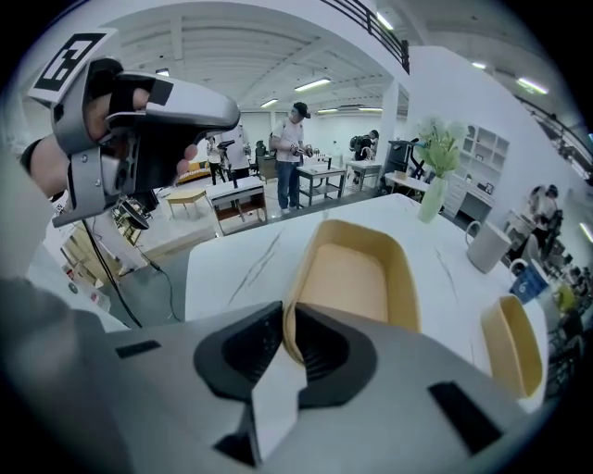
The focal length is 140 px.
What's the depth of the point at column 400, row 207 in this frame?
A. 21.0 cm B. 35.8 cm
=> B.
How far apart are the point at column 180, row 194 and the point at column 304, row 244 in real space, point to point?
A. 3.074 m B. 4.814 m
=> A.
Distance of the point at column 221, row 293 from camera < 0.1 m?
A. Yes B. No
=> B.
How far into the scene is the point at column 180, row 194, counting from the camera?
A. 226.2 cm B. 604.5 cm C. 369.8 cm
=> A.
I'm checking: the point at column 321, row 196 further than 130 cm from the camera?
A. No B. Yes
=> B.
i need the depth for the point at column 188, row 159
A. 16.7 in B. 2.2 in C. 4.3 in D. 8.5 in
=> C.
